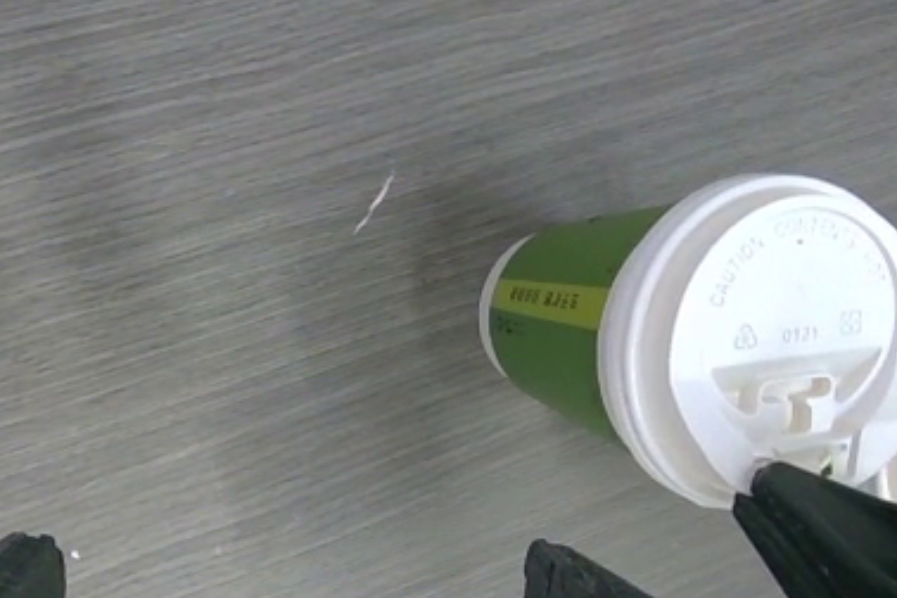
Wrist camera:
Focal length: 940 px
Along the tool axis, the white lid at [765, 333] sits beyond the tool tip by 9.1 cm.
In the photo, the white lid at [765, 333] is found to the right of the gripper.
